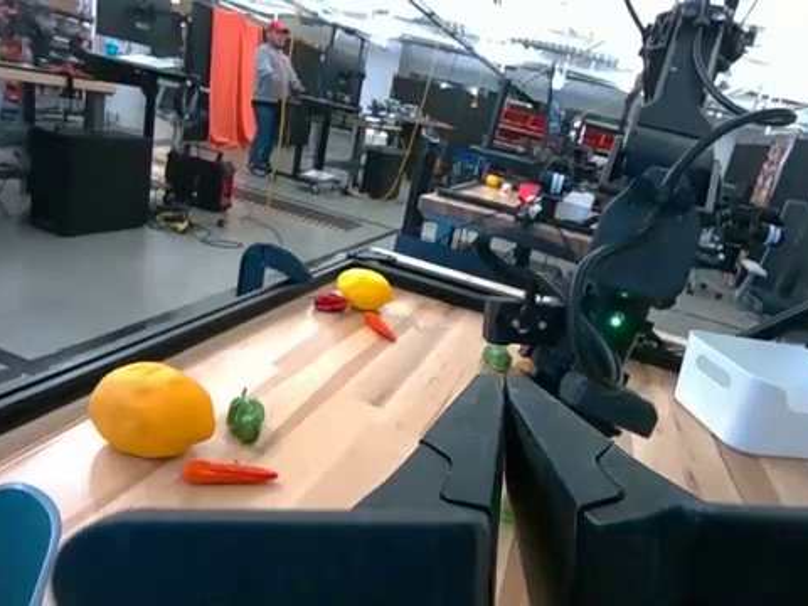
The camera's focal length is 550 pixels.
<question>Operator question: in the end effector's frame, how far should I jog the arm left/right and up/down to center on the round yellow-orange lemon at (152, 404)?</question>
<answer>left by 196 mm, down by 113 mm</answer>
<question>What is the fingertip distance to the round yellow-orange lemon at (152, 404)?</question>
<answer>approx. 298 mm</answer>
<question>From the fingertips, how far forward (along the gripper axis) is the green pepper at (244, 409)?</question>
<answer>approx. 244 mm</answer>
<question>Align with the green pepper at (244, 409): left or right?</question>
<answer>left</answer>
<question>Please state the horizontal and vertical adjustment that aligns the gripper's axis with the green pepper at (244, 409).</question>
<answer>left by 162 mm, down by 146 mm</answer>
